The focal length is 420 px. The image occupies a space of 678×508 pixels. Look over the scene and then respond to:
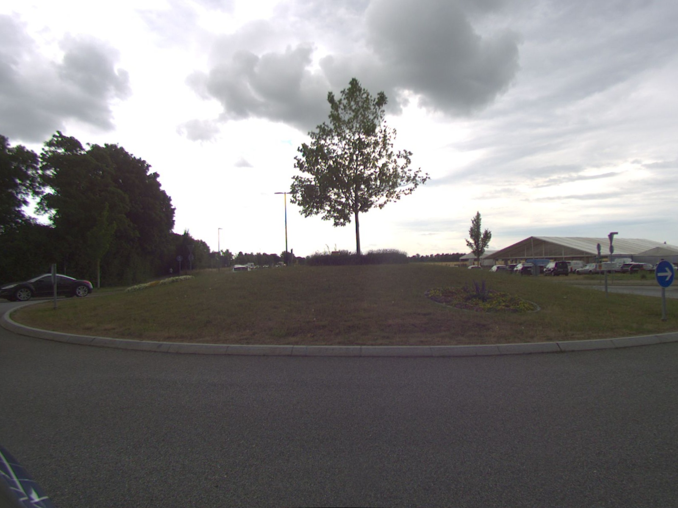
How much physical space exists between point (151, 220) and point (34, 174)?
1084 cm

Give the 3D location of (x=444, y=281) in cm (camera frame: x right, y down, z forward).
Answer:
(317, 80, 1268)

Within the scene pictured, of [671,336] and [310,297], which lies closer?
[671,336]

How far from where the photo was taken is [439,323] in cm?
814

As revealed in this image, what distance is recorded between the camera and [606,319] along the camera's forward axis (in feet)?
29.4

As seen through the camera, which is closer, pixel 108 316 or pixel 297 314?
pixel 297 314

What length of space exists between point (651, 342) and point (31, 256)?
37.2 meters

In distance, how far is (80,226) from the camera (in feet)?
117

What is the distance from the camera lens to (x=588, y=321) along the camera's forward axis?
28.1 feet

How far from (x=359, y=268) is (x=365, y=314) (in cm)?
615

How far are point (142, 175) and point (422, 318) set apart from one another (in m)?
44.4

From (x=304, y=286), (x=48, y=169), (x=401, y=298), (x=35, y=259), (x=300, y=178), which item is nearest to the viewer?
(x=401, y=298)

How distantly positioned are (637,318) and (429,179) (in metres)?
8.79

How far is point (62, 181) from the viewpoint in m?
35.6

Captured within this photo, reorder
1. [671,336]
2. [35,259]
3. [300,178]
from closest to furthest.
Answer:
1. [671,336]
2. [300,178]
3. [35,259]

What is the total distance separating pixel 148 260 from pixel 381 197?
5258cm

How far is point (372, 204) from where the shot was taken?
19.3 metres

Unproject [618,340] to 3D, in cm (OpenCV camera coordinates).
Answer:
(462, 138, 697)

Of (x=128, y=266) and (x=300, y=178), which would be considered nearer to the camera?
(x=300, y=178)

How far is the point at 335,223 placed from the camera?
16.2 meters

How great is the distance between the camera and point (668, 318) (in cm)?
959

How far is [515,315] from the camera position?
8.99 m

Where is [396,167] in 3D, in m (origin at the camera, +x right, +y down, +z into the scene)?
(2.46, -3.59, 17.96)
